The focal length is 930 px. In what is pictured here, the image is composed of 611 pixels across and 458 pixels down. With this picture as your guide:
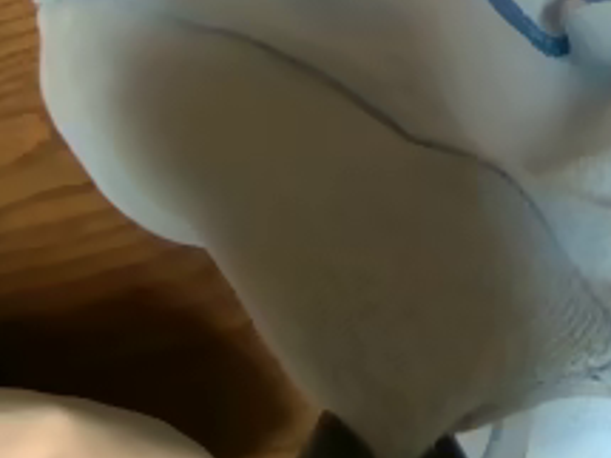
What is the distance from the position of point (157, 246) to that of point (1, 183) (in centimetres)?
5.4

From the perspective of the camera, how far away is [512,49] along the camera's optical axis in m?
0.236

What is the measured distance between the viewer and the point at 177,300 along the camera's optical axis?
299 mm

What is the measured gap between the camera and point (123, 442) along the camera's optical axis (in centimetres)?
23.9

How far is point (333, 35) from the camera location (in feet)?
0.765

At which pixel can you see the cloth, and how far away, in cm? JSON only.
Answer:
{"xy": [416, 95], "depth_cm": 23.5}

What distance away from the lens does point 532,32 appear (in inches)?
9.28

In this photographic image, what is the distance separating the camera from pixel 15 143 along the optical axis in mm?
296

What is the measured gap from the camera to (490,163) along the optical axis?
0.239 metres

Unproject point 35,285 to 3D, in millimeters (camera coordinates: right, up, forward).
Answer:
(-86, -17, 309)

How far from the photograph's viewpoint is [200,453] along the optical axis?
9.78 inches

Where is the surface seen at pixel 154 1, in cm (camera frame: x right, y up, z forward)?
(-3.8, 5.7, 23.2)
